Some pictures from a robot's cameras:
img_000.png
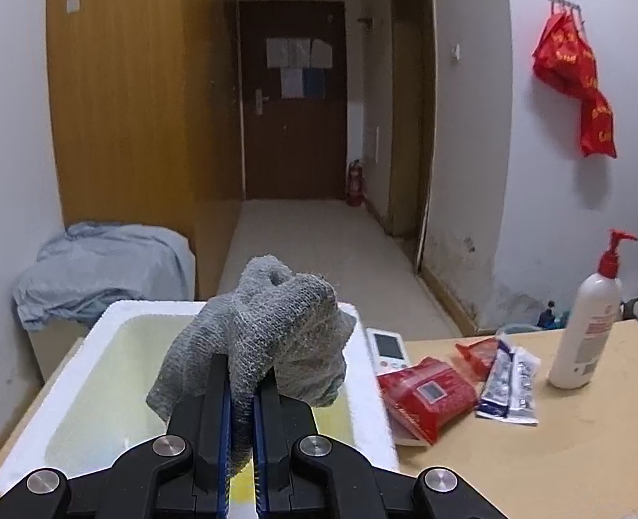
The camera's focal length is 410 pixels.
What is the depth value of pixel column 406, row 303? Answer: 7.3 feet
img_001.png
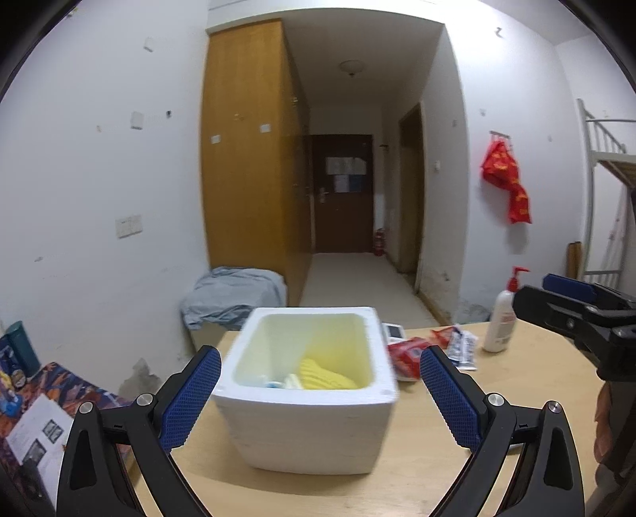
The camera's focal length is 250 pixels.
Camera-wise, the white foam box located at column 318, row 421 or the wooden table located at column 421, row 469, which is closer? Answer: The white foam box
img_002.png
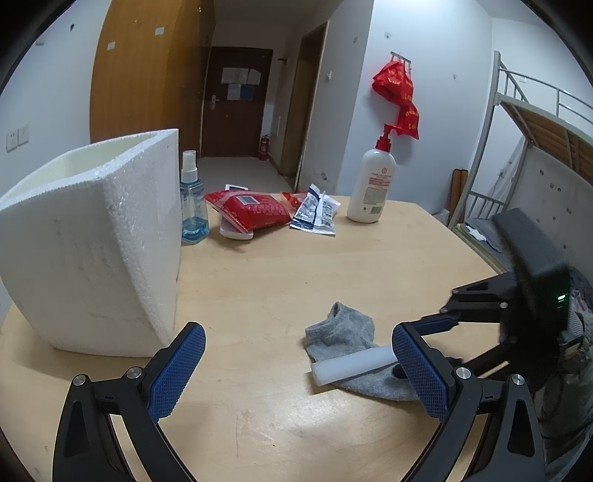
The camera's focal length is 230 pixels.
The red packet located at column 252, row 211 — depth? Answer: 1.0 feet
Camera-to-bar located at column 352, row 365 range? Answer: 0.6 feet
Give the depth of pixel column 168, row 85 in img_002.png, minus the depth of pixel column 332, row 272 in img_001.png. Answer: -7.6 feet
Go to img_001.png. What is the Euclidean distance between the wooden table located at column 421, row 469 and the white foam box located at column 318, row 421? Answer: 0.6 feet
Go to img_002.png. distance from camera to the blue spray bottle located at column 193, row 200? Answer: 0.9 feet
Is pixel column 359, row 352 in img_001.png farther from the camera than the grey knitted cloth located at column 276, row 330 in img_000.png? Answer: Yes
